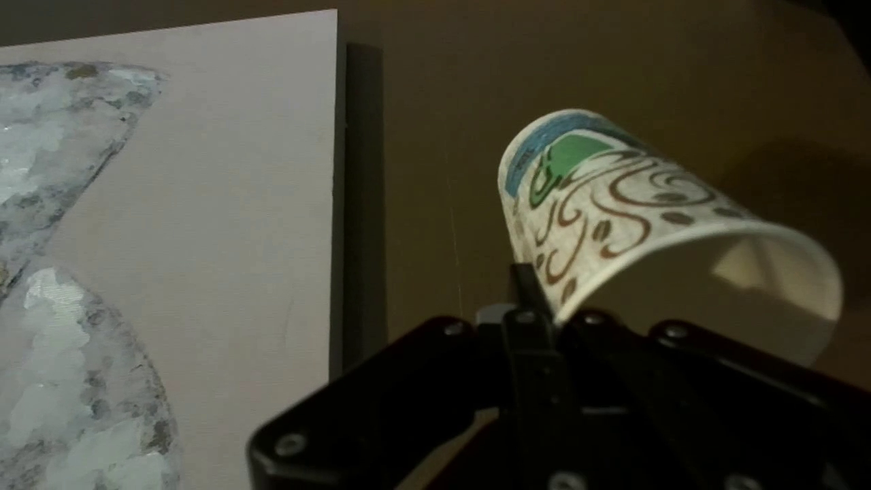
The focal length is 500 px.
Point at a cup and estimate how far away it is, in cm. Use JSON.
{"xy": [642, 246], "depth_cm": 12.0}
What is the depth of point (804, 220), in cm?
42.7
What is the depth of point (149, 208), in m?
0.43
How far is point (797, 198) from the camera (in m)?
0.44
